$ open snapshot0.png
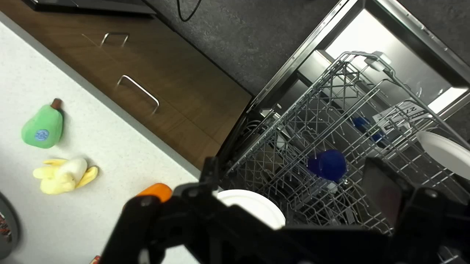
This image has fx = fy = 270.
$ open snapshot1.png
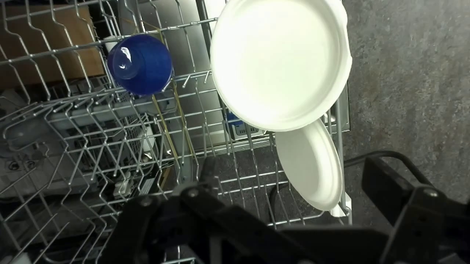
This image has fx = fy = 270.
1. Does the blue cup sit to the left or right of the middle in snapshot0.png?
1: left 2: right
2
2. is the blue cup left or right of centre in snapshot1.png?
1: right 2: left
2
